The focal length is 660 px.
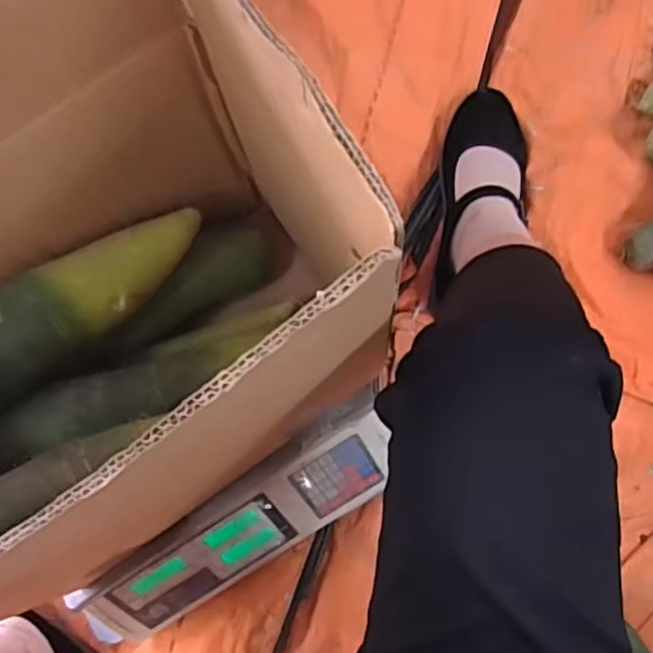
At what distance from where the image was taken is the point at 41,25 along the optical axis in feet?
1.058

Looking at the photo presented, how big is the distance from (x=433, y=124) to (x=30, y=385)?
1.631 ft

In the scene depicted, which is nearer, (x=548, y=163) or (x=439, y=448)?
(x=439, y=448)

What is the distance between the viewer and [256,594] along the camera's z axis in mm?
656

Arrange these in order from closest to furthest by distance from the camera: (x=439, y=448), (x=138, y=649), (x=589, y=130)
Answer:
(x=439, y=448) → (x=138, y=649) → (x=589, y=130)

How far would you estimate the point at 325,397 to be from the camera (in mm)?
575

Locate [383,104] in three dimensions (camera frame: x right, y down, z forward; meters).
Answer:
(0.062, -0.226, 0.743)

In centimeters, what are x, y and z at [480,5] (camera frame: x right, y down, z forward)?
(16.5, -33.1, 76.0)

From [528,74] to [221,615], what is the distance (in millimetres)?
663

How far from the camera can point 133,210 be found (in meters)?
0.488

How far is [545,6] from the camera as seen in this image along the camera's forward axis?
0.791m

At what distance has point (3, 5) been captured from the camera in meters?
0.302

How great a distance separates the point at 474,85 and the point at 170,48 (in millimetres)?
459

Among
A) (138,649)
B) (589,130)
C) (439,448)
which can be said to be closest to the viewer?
(439,448)

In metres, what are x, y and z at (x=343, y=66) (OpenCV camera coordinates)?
(0.020, -0.264, 0.748)

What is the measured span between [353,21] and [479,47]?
0.138m

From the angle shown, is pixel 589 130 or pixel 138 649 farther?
pixel 589 130

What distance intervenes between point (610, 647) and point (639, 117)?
62.8 cm

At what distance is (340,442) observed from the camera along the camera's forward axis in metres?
0.605

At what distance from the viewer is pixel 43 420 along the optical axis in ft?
1.537

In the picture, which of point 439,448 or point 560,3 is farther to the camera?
point 560,3

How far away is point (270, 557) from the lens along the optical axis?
2.185ft

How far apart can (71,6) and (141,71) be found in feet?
0.210
